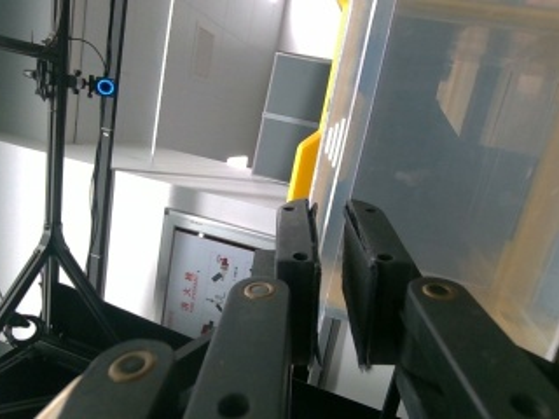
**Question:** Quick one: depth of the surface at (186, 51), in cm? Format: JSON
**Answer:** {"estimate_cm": 227.4}

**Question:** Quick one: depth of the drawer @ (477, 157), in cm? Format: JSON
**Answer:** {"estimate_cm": 15.1}

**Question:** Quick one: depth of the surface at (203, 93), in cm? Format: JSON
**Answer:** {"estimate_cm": 250.1}

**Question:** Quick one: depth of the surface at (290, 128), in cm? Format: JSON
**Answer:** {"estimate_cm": 220.3}

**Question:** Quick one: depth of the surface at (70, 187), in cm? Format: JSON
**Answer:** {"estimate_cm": 168.0}

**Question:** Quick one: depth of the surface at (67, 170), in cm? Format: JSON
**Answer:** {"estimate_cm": 166.5}

